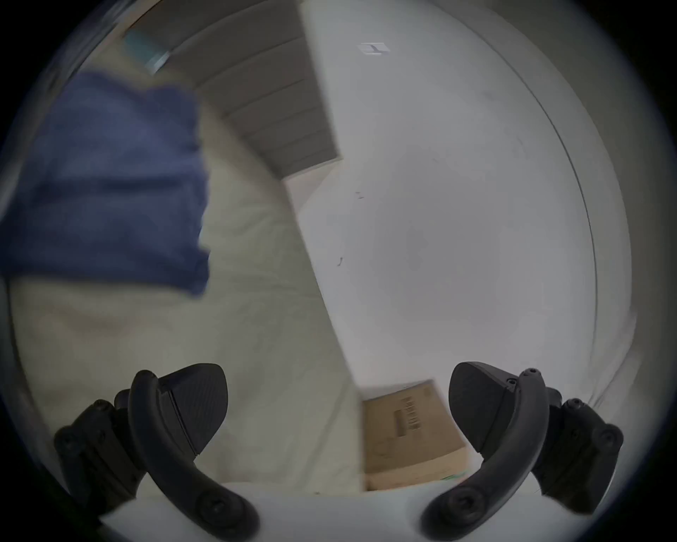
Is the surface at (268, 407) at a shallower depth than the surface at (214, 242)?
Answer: Yes.
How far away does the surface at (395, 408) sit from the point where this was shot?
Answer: 98.1 centimetres.
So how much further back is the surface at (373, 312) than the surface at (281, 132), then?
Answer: 45.6 centimetres.
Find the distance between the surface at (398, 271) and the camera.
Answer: 108.8 centimetres.
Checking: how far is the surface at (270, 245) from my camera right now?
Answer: 64.2 centimetres.
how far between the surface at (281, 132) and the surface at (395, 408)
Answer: 151.8 centimetres.
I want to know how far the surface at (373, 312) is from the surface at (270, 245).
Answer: 72.4 centimetres.
